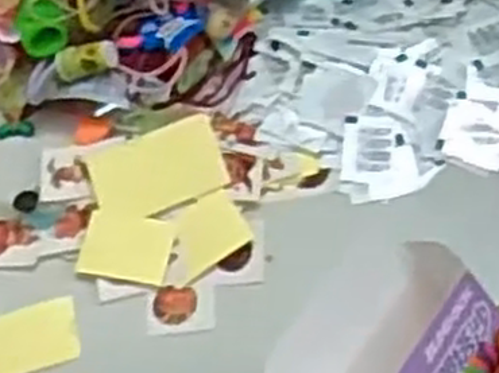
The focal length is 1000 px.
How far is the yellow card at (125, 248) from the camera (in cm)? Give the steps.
Endpoints: (82, 240), (171, 255)
Actual size ≈ 4.1 cm
Apparent size = √((171 - 82)² + (255 - 240)²) = 90 px
Distance from the camera = focal length · actual size / apparent size = 1000 · 4.1 / 90 = 45.6 cm
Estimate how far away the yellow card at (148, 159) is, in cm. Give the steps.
Endpoints: (92, 194), (221, 149)
Actual size ≈ 6.3 cm
Apparent size = √((221 - 92)² + (194 - 149)²) = 137 px
Distance from the camera = focal length · actual size / apparent size = 1000 · 6.3 / 137 = 46.0 cm
